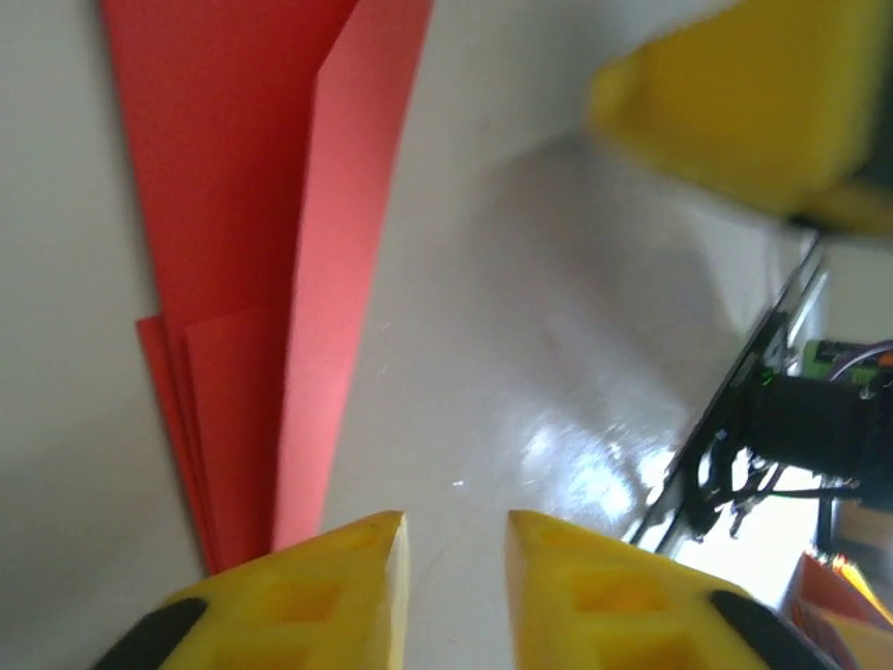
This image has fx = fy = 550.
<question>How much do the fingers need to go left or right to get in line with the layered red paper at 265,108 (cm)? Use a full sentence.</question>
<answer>Relative to the jaws, the side-to-side position of the layered red paper at 265,108 is 3.7 centimetres left.</answer>
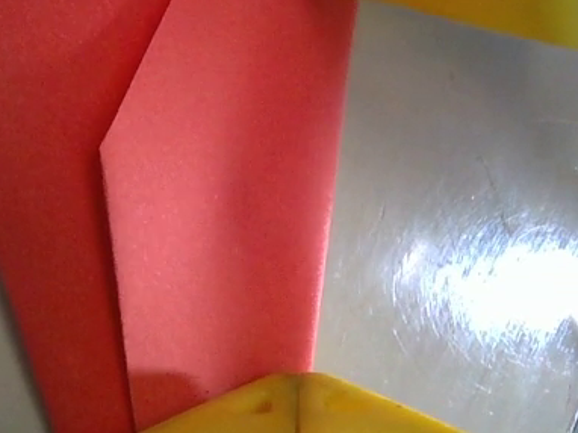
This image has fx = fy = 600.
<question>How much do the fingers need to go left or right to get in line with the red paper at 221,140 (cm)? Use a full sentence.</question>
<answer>Relative to the jaws, the side-to-side position of the red paper at 221,140 is 1.1 centimetres left.</answer>
